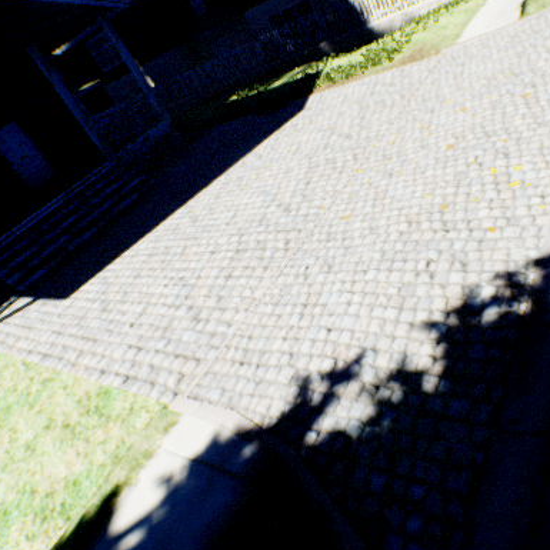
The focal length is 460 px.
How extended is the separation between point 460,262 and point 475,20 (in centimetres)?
963

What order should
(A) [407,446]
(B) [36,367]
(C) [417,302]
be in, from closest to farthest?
1. (A) [407,446]
2. (C) [417,302]
3. (B) [36,367]

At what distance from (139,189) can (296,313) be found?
9316 millimetres

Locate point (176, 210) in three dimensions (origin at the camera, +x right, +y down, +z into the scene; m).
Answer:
(-2.22, -1.49, 10.52)

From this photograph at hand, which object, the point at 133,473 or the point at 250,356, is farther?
the point at 250,356

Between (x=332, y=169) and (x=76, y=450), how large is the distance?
5.74 metres

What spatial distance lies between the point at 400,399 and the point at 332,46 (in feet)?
63.7

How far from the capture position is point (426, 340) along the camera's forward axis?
4.00 m

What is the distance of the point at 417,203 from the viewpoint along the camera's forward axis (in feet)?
18.8

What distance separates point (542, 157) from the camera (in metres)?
5.23

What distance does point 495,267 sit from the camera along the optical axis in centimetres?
426

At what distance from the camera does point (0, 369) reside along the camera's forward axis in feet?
26.9

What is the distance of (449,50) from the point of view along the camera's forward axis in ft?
33.7

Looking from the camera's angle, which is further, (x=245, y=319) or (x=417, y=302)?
(x=245, y=319)

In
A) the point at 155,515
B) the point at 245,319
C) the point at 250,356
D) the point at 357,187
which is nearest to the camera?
the point at 155,515

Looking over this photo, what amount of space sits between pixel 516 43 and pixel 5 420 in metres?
10.9

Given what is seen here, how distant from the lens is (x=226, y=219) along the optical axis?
8.65 metres

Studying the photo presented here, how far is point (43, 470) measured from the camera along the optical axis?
5372 millimetres

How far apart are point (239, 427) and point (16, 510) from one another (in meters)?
2.71

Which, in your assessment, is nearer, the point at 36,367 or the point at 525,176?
the point at 525,176

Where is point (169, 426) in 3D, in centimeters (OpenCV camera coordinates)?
(-104, 150, 475)

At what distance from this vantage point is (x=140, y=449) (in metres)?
4.70

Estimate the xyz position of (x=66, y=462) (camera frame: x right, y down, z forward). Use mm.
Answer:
(-2253, 2022, 5280)
